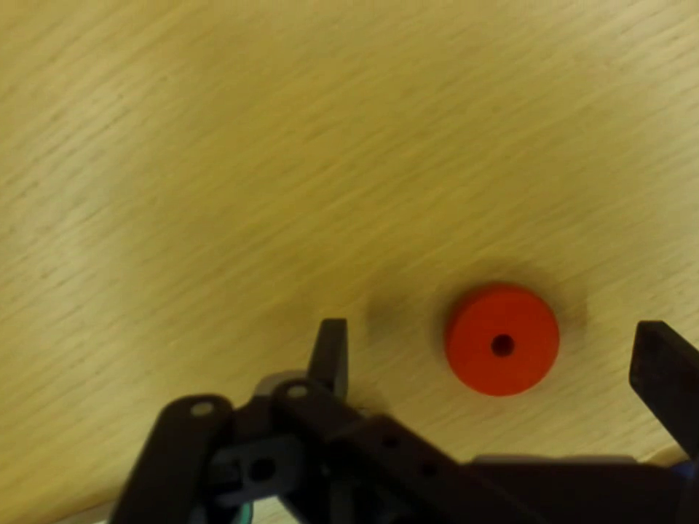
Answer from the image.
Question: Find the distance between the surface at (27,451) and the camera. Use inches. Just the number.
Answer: 7.7

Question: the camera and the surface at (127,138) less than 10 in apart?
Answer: yep

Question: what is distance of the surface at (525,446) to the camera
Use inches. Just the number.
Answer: 7.3

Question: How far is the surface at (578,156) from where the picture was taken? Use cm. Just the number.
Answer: 16.2

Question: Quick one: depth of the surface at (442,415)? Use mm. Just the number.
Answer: 184

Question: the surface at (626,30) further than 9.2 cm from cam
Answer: yep

